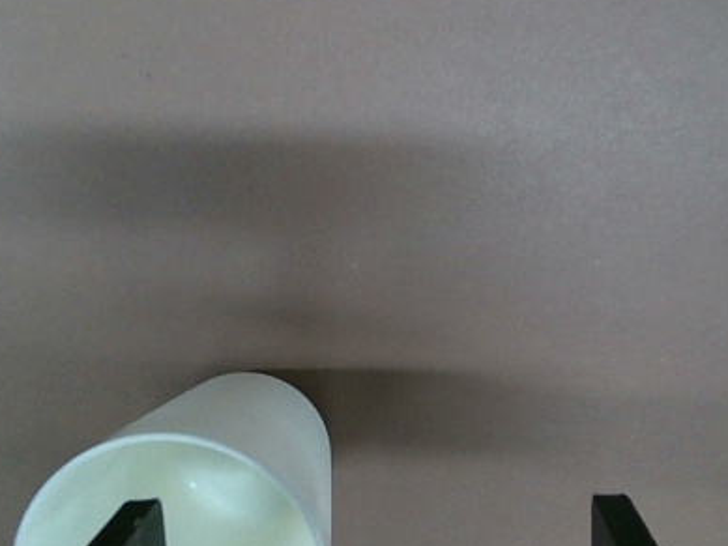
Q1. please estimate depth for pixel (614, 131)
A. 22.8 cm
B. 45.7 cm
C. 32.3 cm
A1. A. 22.8 cm

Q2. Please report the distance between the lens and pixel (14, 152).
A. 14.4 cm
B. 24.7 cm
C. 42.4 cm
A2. B. 24.7 cm

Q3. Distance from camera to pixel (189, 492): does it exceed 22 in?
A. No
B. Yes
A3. A. No

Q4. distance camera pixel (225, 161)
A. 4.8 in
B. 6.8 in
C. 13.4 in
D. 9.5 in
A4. D. 9.5 in

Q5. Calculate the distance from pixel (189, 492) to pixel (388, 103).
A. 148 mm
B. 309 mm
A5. A. 148 mm

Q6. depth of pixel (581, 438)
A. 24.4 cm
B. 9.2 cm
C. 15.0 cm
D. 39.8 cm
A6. A. 24.4 cm

